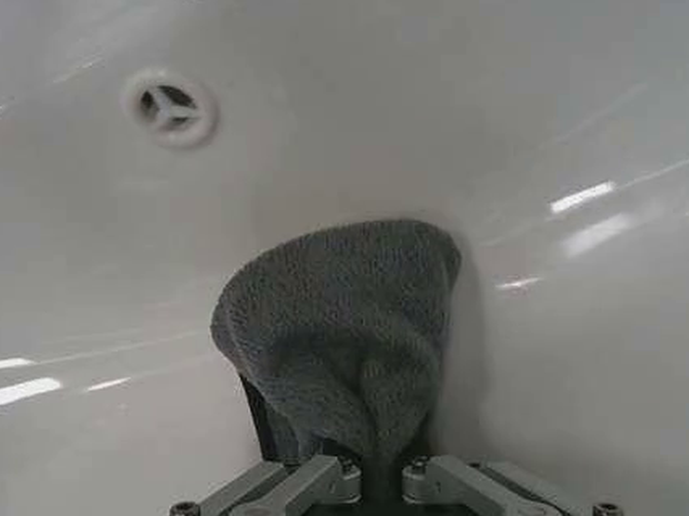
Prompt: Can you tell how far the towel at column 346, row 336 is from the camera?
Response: Estimated at 17.5 cm.

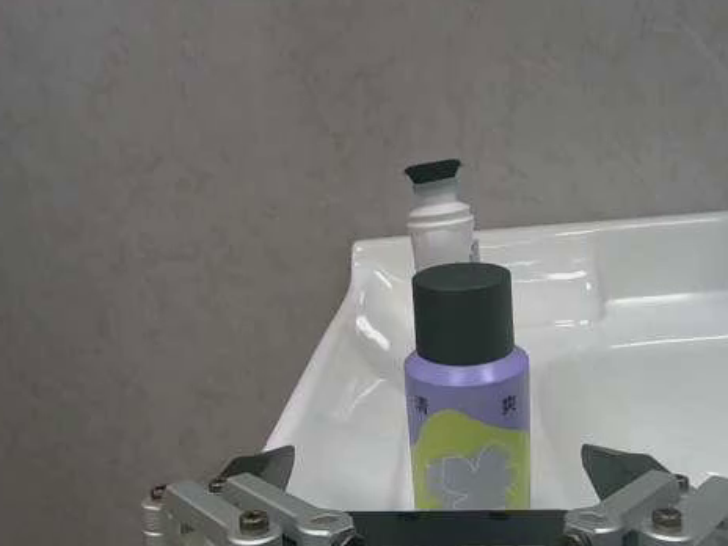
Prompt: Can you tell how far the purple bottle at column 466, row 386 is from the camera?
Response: Estimated at 19.3 cm.

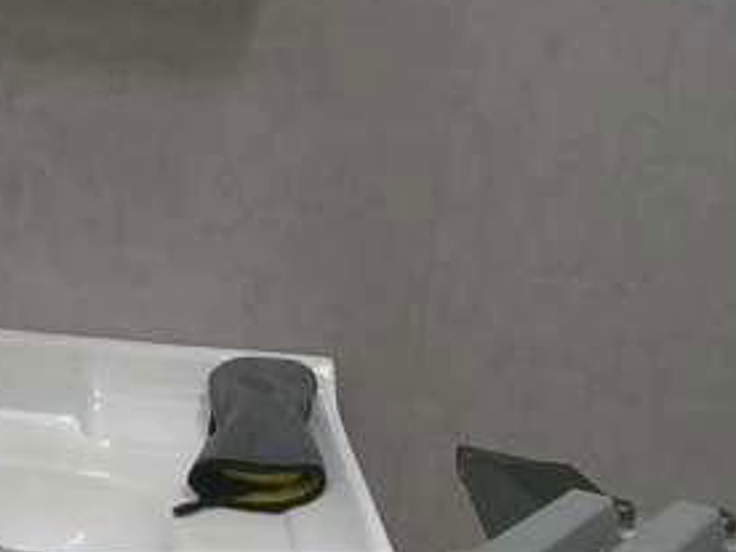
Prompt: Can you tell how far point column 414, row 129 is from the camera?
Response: Estimated at 91.5 cm.

